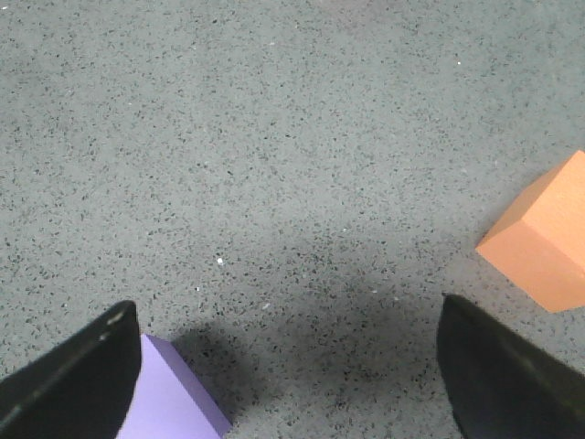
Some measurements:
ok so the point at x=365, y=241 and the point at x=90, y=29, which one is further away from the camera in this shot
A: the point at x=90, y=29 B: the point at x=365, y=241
A
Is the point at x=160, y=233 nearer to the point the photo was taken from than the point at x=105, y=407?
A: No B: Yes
A
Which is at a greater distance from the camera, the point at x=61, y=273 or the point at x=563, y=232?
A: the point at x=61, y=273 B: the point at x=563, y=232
A
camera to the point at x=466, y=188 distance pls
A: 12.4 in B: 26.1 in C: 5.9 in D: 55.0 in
A
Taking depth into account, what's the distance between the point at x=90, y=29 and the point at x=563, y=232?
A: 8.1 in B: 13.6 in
B
